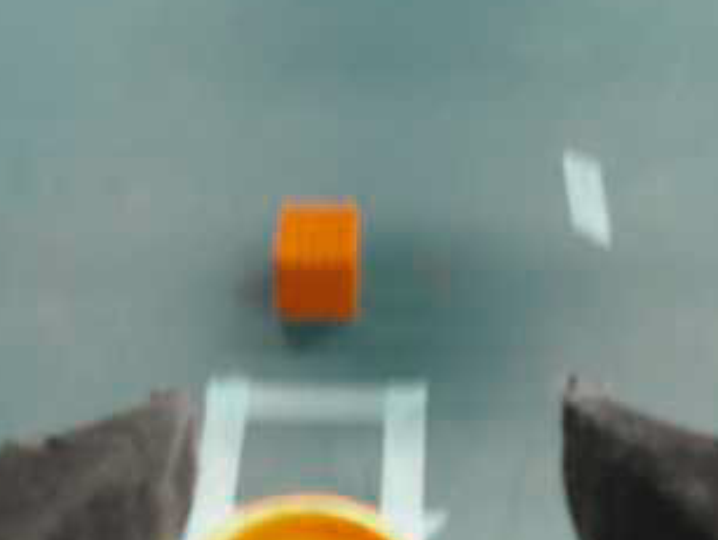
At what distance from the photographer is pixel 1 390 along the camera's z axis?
1.436ft

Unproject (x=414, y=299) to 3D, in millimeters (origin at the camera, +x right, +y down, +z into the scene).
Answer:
(17, 9, 465)

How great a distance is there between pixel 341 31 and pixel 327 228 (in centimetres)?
16.6

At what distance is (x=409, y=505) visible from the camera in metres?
0.399

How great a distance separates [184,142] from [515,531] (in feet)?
0.671

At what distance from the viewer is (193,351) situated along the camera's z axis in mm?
447

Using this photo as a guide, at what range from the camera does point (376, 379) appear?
0.437 m

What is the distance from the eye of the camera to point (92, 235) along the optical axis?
1.605 ft

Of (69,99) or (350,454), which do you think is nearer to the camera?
(350,454)

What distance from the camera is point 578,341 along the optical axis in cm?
45.2

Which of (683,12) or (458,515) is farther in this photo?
(683,12)

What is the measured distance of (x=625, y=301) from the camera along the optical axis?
1.525ft

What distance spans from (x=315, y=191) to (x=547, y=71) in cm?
11.4

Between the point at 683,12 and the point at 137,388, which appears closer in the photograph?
the point at 137,388

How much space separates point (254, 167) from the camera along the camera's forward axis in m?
0.517

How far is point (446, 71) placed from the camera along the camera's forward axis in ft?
1.853

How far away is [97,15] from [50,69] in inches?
1.66

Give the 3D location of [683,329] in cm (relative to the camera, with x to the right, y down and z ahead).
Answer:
(9.9, 1.8, 45.5)

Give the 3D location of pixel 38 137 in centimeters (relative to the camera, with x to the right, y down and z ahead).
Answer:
(-11.3, -4.7, 53.1)

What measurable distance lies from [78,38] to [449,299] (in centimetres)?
20.4

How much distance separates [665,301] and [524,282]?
0.044 meters
